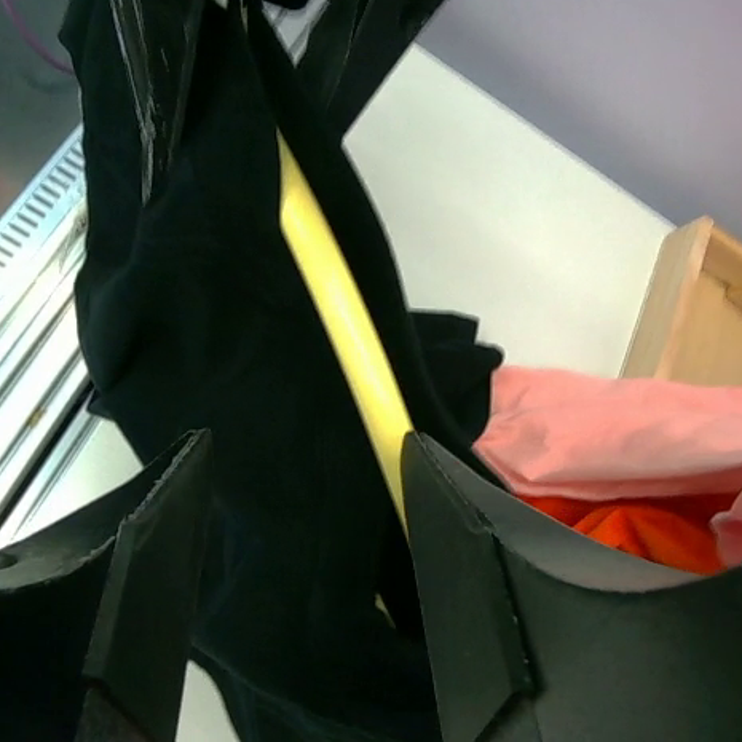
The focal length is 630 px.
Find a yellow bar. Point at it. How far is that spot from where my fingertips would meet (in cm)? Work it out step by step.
Where the fingertips would meet: pixel (305, 447), depth ≈ 14.9 cm
Yellow bar: pixel (339, 311), depth ≈ 15.6 cm
Forward = object depth - fingertip depth = 15.6 - 14.9 = 0.7 cm
Right of the fingertips ≈ 0.8 cm
Down from the fingertips ≈ -3.3 cm
Total distance = sqrt(forward^2 + right^2 + down^2) = sqrt(0.7^2 + 0.8^2 + (-3.3)^2) = 3.5 cm
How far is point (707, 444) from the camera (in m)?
0.502
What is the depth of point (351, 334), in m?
0.155
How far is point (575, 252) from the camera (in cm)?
68.1
